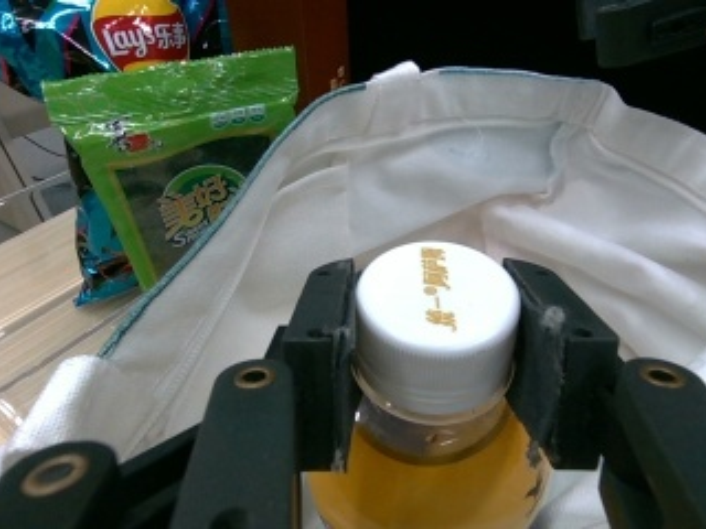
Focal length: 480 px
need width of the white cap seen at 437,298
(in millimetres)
27 mm.
